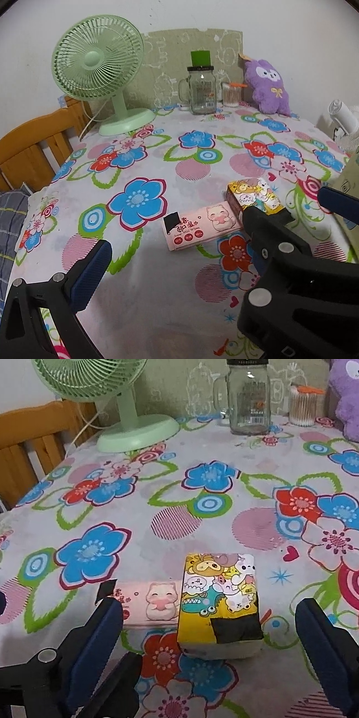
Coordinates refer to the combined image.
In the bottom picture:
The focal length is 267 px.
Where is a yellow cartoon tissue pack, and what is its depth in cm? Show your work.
Location: (220, 602)
Opposite edges: (179, 606), (259, 607)
Span in pixels = √((259 - 179)² + (607 - 606)²) = 80 px
Physical span ≈ 5.0 cm
Distance = focal length × physical span / span in pixels = 267 × 5.0 / 80 = 16.7 cm
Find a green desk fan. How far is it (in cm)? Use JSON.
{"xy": [108, 378], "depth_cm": 34.3}
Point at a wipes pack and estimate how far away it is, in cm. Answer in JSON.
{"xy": [151, 602], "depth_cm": 18.9}
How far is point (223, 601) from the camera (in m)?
0.164
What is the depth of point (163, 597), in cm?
19.3
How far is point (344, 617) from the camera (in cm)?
17.0
